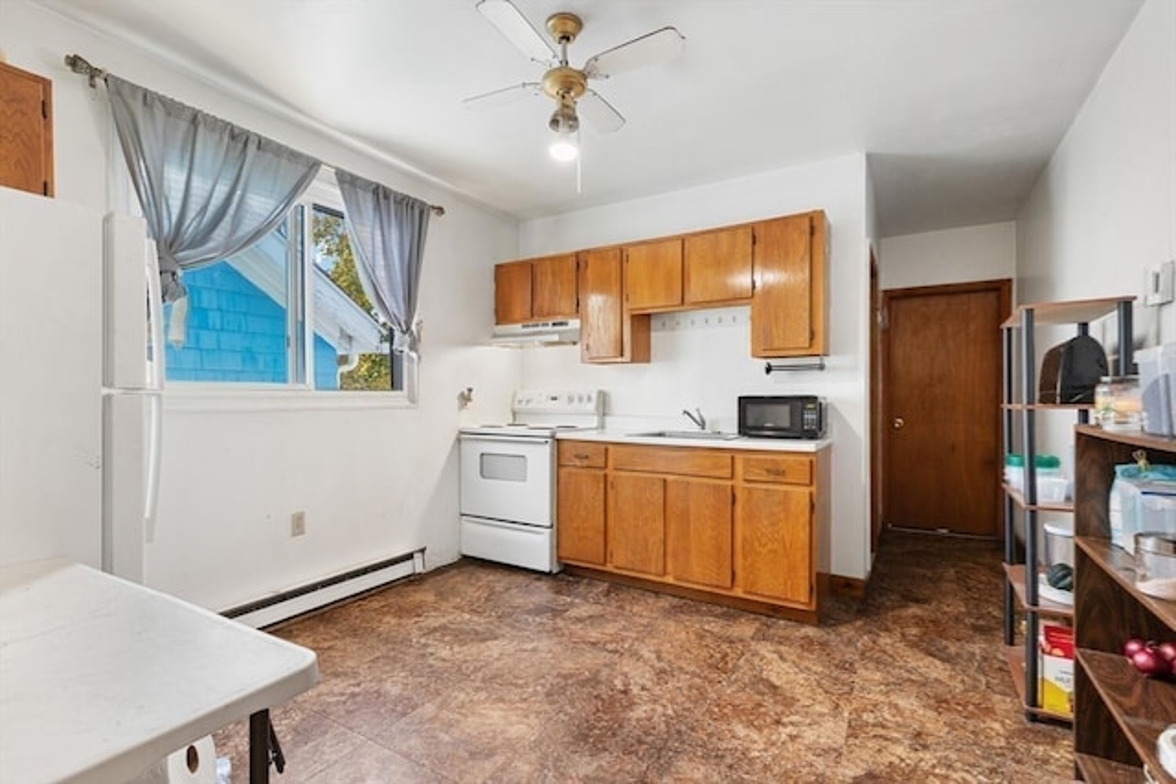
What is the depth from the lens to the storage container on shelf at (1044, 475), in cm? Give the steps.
Edge pixels: (1004, 478), (1066, 478)
Actual size across the line of sight ≈ 23.9 cm
Apparent size = 1066 - 1004 = 62 px
Focal length ≈ 560 px
Distance from the camera = focal length * actual size / apparent size = 560 * 23.9 / 62 = 215.9 cm
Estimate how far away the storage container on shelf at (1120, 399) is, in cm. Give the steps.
Edge pixels: (1117, 376), (1117, 430)
Actual size across the line of sight ≈ 14.1 cm
Apparent size = 430 - 376 = 54 px
Distance from the camera = focal length * actual size / apparent size = 560 * 14.1 / 54 = 146.2 cm
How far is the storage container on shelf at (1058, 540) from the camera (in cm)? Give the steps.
Edge pixels: (1057, 521), (1057, 564)
Actual size across the line of sight ≈ 17.1 cm
Apparent size = 564 - 521 = 43 px
Distance from the camera = focal length * actual size / apparent size = 560 * 17.1 / 43 = 222.7 cm
